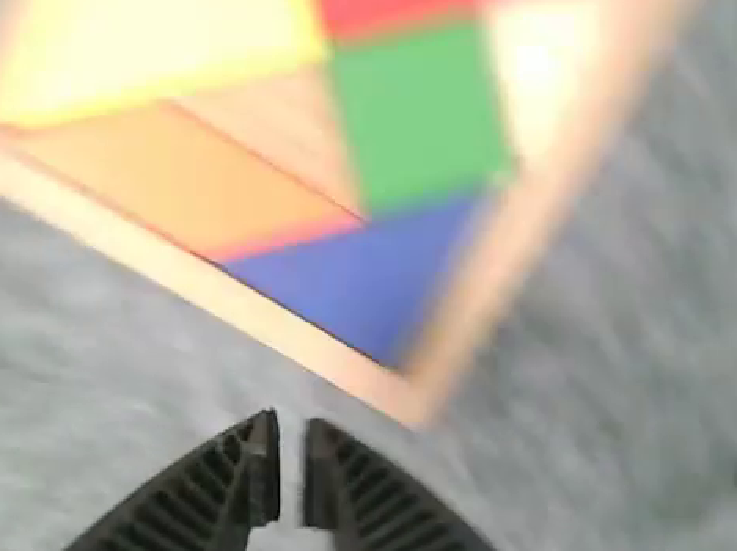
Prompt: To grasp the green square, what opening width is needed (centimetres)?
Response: 3.4 centimeters.

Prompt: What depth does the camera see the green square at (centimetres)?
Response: 15.7 centimeters.

